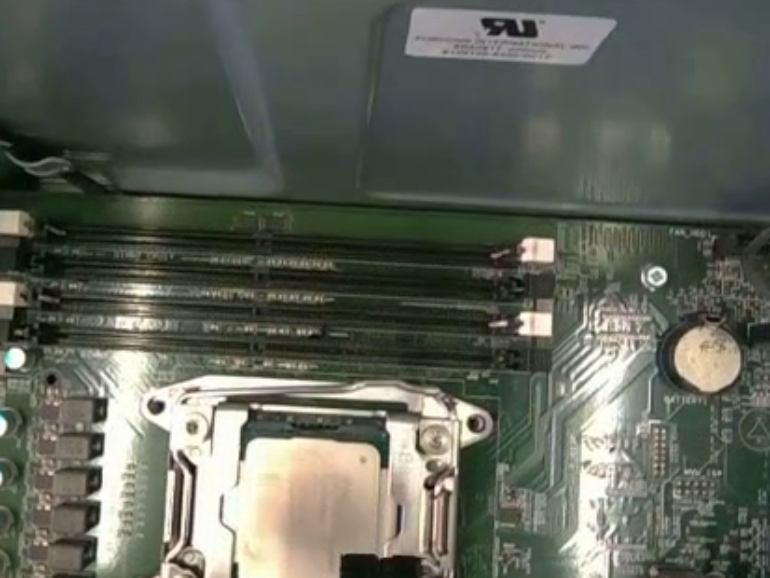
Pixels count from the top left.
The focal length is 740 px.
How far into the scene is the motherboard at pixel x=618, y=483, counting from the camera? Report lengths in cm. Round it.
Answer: Maybe 22 centimeters.
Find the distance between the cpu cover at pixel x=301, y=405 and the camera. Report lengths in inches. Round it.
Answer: Roughly 8 inches from the viewpoint.
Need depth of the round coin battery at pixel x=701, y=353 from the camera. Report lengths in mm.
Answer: Looks like 215 millimeters.
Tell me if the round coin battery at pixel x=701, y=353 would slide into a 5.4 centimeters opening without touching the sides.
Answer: Yes
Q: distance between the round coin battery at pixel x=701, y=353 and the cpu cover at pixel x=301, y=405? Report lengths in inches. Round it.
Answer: The distance is about 5 inches.
